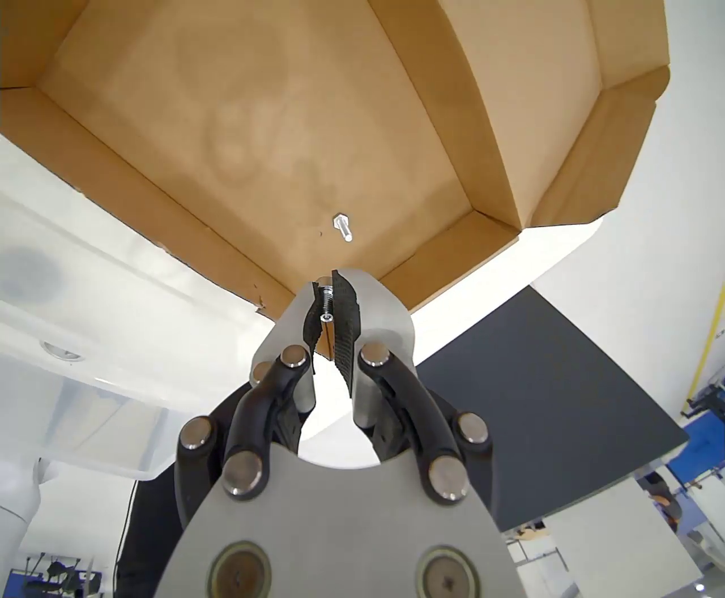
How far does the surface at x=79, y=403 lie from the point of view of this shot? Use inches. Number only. 12.1
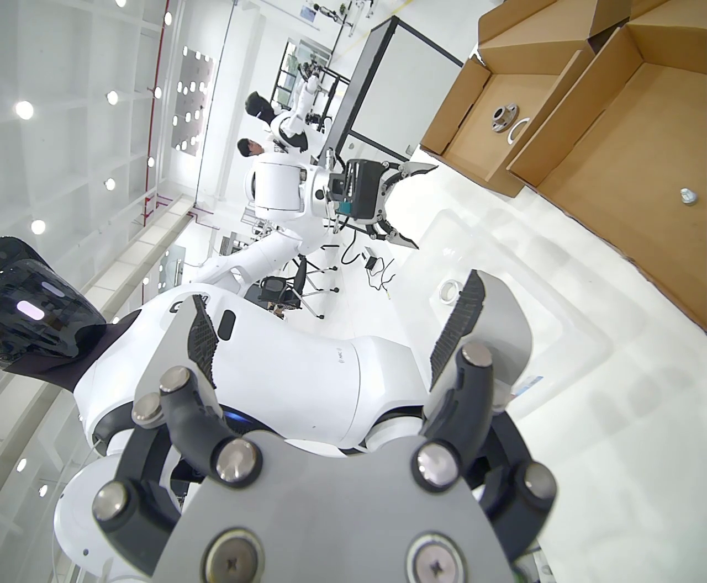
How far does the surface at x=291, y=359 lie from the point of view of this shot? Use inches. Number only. 19.1
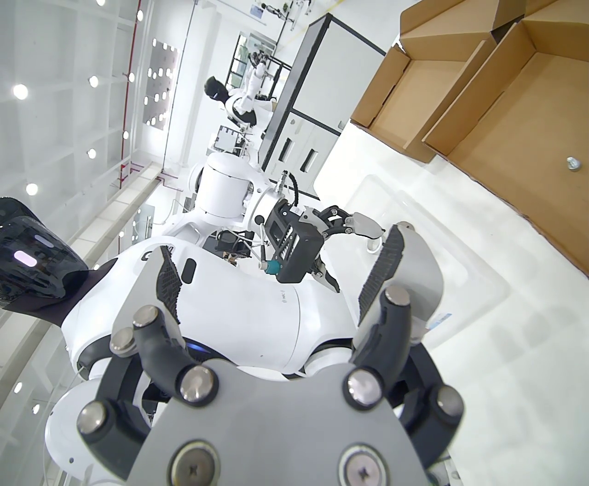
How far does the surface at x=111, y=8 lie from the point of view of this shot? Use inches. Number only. 148.0
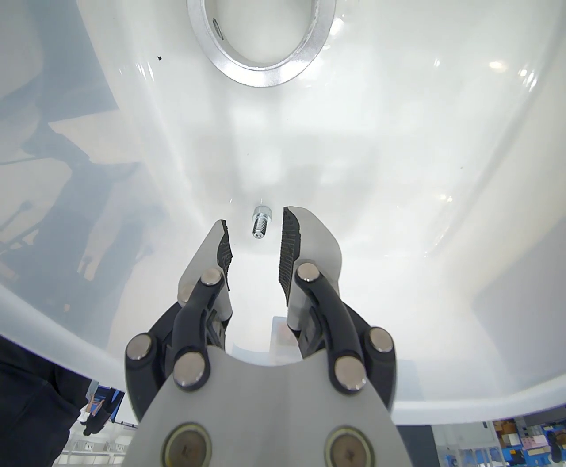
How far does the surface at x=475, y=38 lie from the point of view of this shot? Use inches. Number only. 2.8
